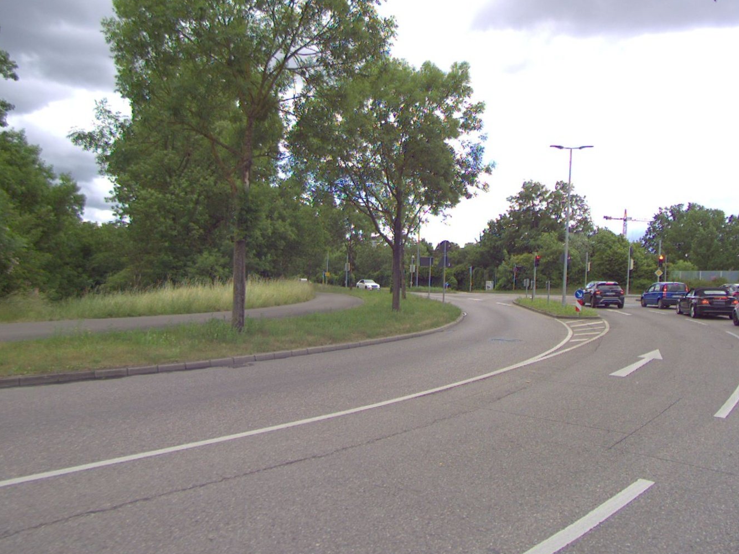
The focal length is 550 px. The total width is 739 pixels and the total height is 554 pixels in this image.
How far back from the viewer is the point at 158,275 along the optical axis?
138 feet

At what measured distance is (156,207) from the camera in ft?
130

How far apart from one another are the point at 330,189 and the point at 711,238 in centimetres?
7298

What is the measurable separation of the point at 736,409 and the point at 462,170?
16041mm

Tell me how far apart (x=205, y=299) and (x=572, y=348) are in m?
13.3

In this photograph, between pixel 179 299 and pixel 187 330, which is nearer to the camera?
pixel 187 330

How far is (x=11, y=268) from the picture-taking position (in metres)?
18.2

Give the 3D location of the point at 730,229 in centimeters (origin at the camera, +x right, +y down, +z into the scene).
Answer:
(5007, -623, 7809)

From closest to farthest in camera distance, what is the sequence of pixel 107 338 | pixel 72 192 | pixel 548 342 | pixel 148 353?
pixel 148 353 < pixel 107 338 < pixel 548 342 < pixel 72 192

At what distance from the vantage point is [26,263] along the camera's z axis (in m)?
19.1

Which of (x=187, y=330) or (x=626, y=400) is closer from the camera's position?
(x=626, y=400)

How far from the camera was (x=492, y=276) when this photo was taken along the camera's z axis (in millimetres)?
75800

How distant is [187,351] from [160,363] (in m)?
0.84

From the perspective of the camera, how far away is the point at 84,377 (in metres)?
7.80

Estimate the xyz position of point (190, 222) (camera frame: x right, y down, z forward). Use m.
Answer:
(-12.87, -3.76, 38.49)

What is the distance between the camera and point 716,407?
7040mm

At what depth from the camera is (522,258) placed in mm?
64604

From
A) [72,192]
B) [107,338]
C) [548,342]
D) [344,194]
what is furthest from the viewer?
[72,192]

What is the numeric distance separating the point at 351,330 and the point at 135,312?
7080 millimetres

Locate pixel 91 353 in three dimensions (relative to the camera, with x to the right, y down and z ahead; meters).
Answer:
(-4.55, 1.21, 8.72)

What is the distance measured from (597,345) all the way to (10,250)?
16425 millimetres

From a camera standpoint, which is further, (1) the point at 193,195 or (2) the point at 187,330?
(1) the point at 193,195

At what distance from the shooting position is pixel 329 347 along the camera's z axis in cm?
1211
